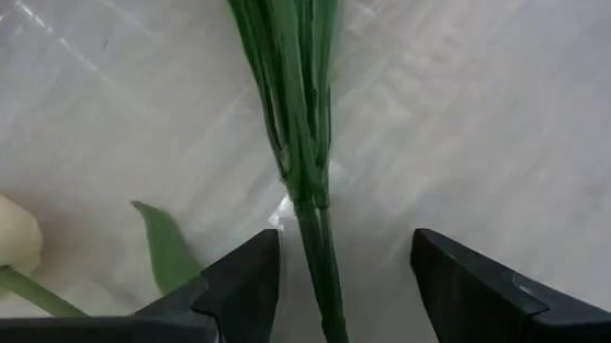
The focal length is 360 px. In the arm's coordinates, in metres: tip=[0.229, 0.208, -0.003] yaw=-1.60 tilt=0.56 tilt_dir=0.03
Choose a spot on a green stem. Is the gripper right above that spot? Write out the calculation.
Green stem: pixel (4, 275)
Where the gripper would land: (346, 246)
Gap right in the image ≈ -0.098 m
Gap up in the image ≈ -0.009 m
Image right, in the arm's axes = (cos(yaw), sin(yaw)) = (cos(-1.60), sin(-1.60)) = (-0.029, -1.000)
Image up, in the arm's axes = (-sin(yaw), cos(yaw)) = (1.000, -0.029)
Move = gap right × image right + gap up × image up = -0.098 × (-0.029, -1.000) + (-0.009) × (1.000, -0.029) = (-0.006, 0.098) m
Goal = tip + move = (0.229, 0.208) + (-0.006, 0.098) = (0.223, 0.306) m
Distance to move = √((-0.006)² + 0.098²) = 0.098 m
Lined up (within 0.02 m)? 0.098 ≥ 0.02, so no
